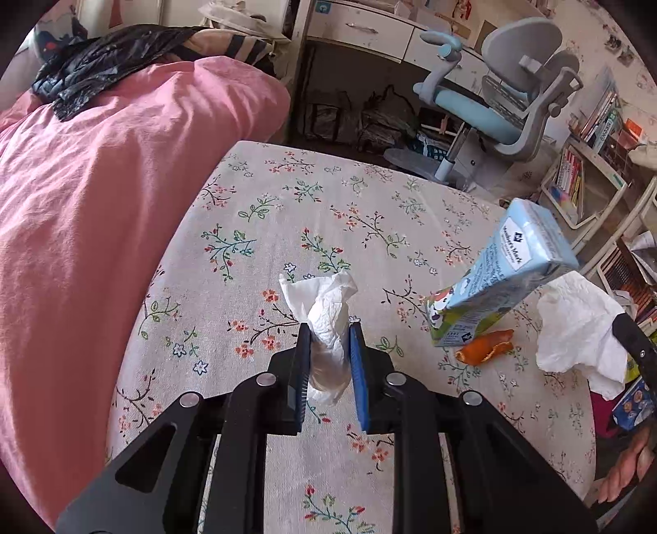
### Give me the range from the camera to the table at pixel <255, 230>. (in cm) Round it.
Roughly 21 cm from the viewpoint.

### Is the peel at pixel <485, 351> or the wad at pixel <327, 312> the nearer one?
It's the wad.

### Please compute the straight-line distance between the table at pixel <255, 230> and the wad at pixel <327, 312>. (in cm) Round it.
They're about 12 cm apart.

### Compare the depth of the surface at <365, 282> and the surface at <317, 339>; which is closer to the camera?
Going with the surface at <317, 339>.

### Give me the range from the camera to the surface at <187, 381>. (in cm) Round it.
I'd estimate 12 cm.

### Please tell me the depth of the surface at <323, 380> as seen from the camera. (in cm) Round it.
Estimated at 12 cm.

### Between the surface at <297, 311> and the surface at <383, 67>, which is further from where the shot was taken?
It would be the surface at <383, 67>.

